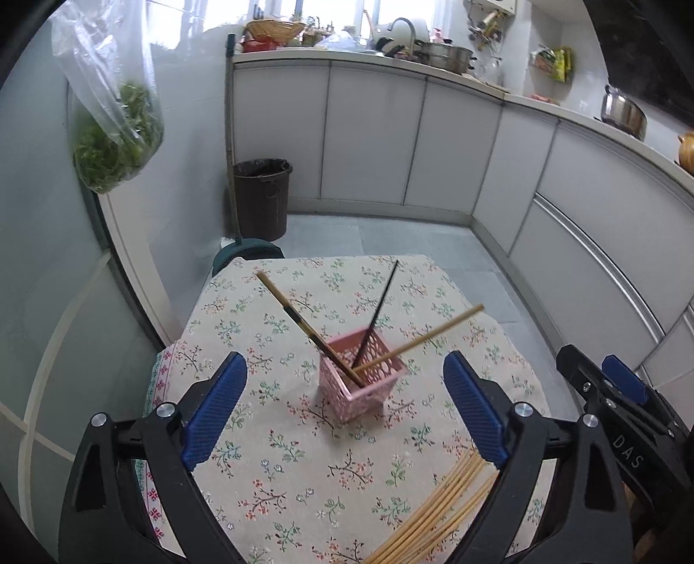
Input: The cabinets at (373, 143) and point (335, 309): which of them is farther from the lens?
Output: the cabinets at (373, 143)
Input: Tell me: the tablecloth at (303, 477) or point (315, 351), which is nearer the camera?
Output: the tablecloth at (303, 477)
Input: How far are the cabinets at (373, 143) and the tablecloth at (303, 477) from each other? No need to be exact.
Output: 116 centimetres
